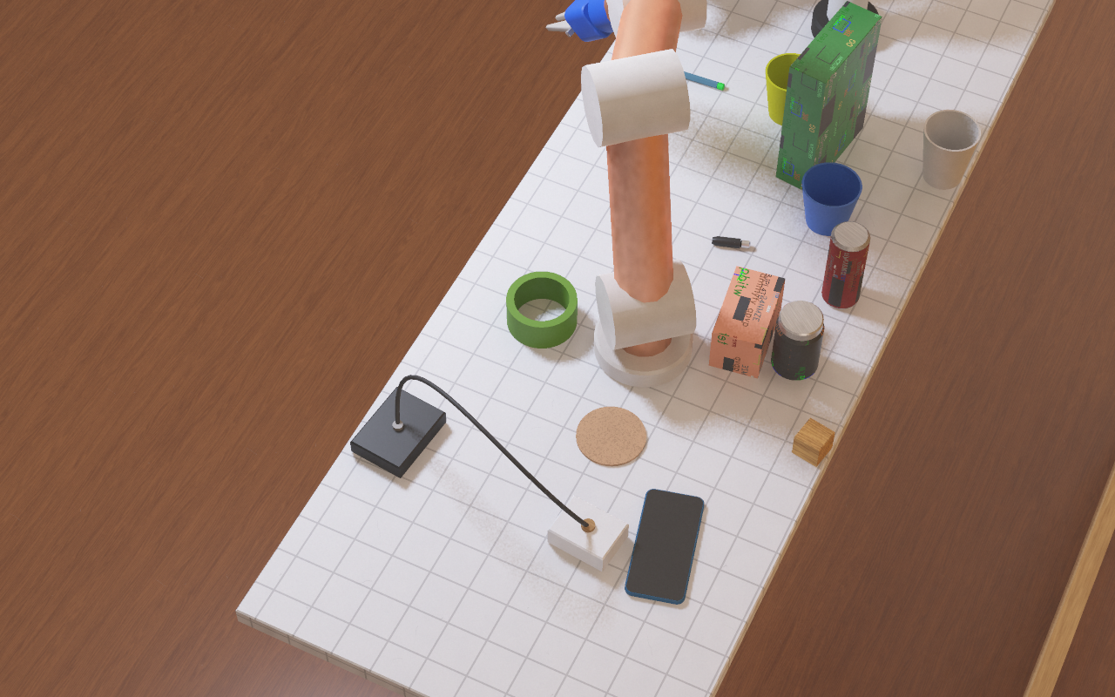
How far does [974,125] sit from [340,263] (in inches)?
62.24

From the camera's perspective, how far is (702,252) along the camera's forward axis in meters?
2.884

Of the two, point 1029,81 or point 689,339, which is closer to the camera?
point 689,339

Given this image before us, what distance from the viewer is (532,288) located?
2813mm

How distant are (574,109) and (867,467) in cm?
109.5

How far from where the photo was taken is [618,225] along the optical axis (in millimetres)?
2587

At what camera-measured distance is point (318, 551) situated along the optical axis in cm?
259.0

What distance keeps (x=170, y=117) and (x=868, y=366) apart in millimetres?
2073

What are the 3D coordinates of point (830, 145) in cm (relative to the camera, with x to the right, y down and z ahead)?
(39.5, -29.4, 292.4)

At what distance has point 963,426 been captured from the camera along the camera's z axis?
3848mm

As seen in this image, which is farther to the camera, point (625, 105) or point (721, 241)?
point (721, 241)

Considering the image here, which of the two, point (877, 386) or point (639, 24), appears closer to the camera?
point (639, 24)

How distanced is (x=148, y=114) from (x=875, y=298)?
2046 millimetres

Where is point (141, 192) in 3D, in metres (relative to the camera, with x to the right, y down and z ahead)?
(-0.864, -0.323, 4.202)

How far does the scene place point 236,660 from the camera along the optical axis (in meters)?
3.554

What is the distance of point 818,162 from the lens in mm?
2913

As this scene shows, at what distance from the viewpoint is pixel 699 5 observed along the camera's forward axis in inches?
103.92
